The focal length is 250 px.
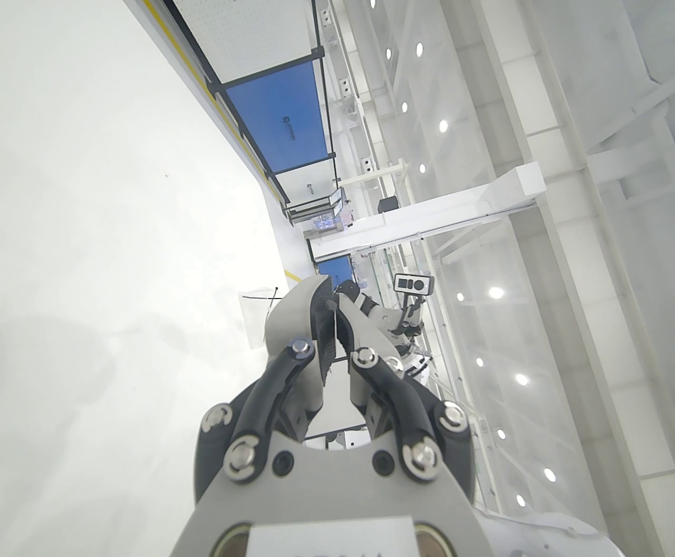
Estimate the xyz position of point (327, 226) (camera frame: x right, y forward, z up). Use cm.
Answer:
(-11.0, 416.5, 119.0)

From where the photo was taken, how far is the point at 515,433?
374.9cm

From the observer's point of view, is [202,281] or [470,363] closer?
[202,281]

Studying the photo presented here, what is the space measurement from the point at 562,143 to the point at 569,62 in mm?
758

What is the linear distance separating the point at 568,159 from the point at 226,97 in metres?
3.503

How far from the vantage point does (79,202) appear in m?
0.165

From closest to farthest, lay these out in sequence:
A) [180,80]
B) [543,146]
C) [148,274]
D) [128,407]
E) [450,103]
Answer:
[128,407]
[148,274]
[180,80]
[543,146]
[450,103]

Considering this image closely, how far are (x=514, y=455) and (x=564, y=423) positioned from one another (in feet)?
4.376

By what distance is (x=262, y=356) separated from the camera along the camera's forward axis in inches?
15.88

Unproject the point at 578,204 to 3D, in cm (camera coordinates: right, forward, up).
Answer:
(263.9, 250.2, 97.4)

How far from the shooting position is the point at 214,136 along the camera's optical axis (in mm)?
435

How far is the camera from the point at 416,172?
4.676 meters

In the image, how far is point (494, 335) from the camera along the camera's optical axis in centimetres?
377.4

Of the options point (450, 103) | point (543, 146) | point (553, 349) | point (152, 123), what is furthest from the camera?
point (450, 103)

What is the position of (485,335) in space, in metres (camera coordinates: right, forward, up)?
(2.533, 3.972, -0.681)

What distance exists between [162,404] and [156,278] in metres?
0.111

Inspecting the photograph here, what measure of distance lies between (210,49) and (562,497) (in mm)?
6139

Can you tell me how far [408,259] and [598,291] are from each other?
9.575 feet

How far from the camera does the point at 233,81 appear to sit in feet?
5.846

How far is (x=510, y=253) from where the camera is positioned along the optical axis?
326.6cm

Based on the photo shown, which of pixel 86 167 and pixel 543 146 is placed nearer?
pixel 86 167

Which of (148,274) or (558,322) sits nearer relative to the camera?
(148,274)

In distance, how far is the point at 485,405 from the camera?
13.960 ft
